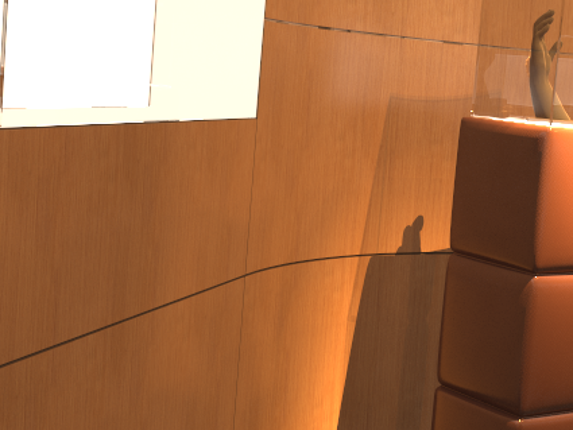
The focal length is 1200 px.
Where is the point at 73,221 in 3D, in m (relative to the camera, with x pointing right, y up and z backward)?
(-0.50, -0.02, -2.84)

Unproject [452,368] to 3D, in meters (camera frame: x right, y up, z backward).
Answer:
(0.59, -0.55, -4.23)

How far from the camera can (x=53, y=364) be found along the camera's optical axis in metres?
2.84

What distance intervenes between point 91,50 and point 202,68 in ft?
2.09

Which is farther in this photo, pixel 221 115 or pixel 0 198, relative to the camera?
pixel 221 115

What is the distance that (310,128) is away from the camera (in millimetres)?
4207

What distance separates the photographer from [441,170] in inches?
184

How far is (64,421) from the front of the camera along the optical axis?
9.57 feet

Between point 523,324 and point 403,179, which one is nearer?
point 523,324

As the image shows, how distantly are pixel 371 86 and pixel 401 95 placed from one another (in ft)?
0.52

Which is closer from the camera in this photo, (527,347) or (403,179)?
(527,347)

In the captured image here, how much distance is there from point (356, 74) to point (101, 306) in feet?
5.55

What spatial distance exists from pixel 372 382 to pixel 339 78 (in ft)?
3.96

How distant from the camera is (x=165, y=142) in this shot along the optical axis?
10.7ft

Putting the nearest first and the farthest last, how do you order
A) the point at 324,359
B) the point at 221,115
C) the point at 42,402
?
the point at 42,402, the point at 221,115, the point at 324,359

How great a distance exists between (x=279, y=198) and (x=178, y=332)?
0.78m

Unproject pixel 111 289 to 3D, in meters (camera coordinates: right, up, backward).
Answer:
(-0.44, -0.19, -3.06)

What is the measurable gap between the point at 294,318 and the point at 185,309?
854 millimetres

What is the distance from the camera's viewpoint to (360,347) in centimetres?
460

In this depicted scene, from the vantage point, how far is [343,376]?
14.9 ft

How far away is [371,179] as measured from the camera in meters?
4.50

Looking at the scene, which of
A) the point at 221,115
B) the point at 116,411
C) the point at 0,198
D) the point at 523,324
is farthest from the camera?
the point at 523,324

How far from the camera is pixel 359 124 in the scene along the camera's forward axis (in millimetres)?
4413
